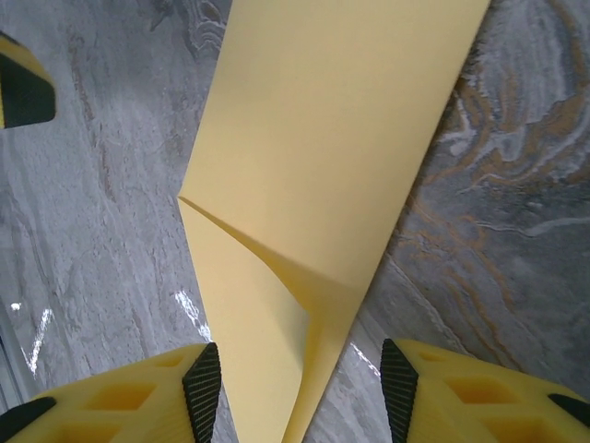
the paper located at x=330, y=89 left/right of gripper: right
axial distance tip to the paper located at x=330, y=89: 0.055 metres
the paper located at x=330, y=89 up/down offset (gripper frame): 0.061 metres up
